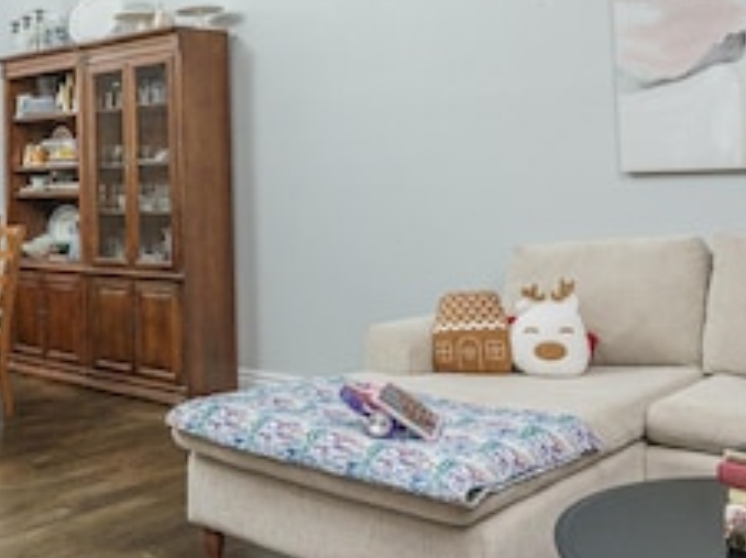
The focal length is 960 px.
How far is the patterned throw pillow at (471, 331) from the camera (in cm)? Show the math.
Edge pixels: (471, 289), (471, 374)
Actual span ≈ 27.3 cm
Apparent span = 374 - 289 = 85 px
Distance = focal length × actual span / apparent span = 960 × 27.3 / 85 = 308.3 cm
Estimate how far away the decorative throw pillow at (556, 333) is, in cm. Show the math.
Edge pixels: (565, 278), (565, 378)
Actual span ≈ 31.7 cm
Apparent span = 378 - 278 = 100 px
Distance = focal length × actual span / apparent span = 960 × 31.7 / 100 = 304.3 cm
